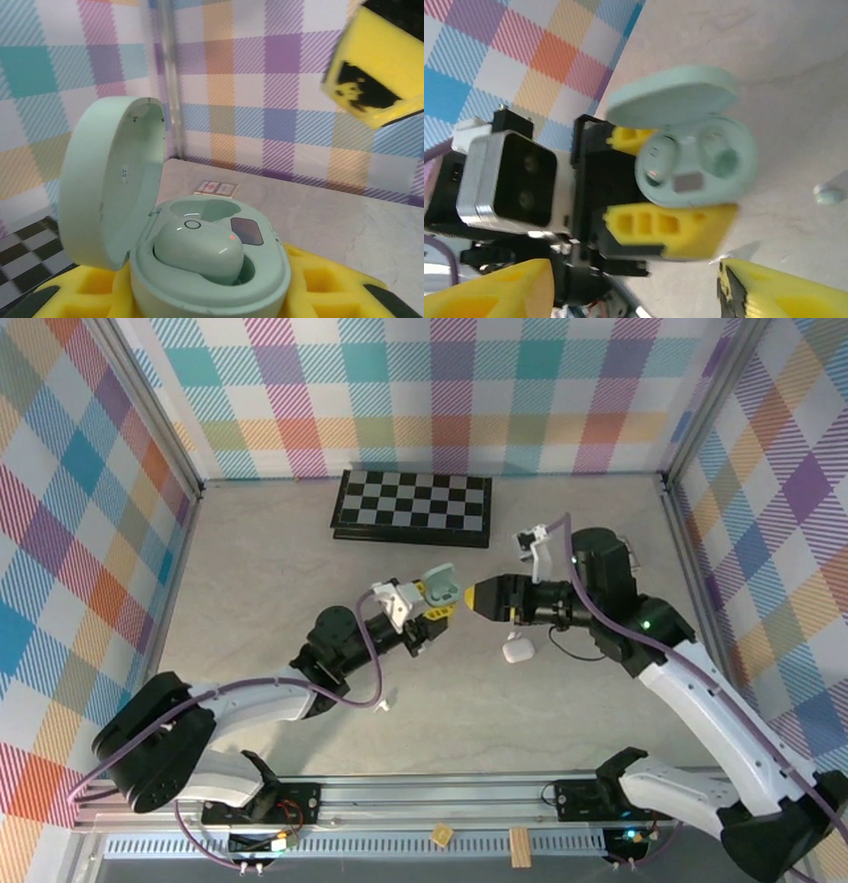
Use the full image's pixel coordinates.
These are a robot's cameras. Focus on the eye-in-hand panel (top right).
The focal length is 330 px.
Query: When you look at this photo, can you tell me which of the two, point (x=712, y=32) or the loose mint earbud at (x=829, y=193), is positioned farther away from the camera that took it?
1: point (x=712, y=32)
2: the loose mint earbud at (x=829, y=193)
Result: 1
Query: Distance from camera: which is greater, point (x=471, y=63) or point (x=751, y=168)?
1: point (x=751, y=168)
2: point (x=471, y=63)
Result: 2
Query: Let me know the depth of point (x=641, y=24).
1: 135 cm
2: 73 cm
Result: 2
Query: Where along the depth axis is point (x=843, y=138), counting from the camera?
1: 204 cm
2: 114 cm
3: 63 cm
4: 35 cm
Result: 4
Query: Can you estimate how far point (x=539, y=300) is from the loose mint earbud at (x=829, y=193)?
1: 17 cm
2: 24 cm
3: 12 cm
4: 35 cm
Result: 4
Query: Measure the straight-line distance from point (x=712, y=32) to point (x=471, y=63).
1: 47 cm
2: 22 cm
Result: 1
